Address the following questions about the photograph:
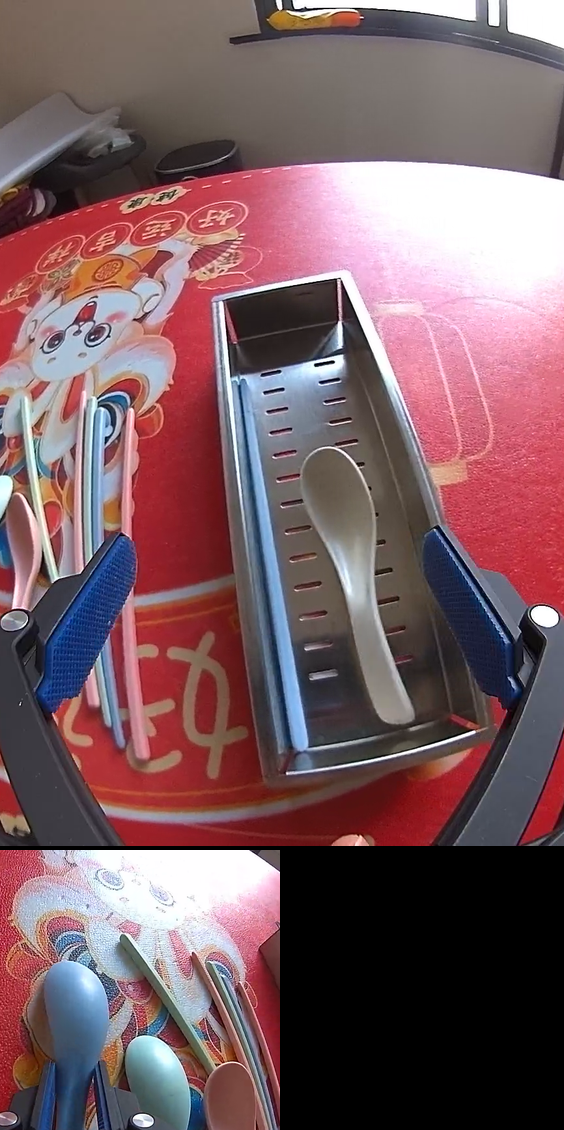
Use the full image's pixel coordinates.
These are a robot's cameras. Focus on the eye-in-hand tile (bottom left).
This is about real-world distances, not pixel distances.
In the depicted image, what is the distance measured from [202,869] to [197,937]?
0.152 m

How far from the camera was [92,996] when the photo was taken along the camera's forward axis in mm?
128

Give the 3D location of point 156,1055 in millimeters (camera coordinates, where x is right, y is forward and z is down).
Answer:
(10, 142, 35)

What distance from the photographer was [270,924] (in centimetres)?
36.3

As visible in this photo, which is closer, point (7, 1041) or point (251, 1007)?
point (7, 1041)

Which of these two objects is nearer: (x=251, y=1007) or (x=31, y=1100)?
(x=31, y=1100)

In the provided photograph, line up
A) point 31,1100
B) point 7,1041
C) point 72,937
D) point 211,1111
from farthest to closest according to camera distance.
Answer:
point 72,937, point 211,1111, point 7,1041, point 31,1100

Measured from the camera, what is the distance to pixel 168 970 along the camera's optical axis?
0.651 ft

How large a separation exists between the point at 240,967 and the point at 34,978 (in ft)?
0.634

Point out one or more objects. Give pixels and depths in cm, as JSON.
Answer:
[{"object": "green chopstick", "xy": [163, 992], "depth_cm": 17.8}, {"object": "blue spoon", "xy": [75, 1014], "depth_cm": 11.9}, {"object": "green spoon", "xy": [157, 1081], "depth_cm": 13.2}, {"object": "pink spoon", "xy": [229, 1102], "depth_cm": 14.9}]

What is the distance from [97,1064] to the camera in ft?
0.379

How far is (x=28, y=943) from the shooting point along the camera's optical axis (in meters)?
0.152

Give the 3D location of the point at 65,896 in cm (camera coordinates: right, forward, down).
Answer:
(-5.2, 18.7, -7.0)

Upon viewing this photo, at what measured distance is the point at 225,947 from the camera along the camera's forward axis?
256 millimetres

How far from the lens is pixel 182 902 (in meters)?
0.258

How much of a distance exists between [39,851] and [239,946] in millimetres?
213

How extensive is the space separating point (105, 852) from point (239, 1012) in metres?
0.192

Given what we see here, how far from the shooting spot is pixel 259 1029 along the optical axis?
8.49 inches
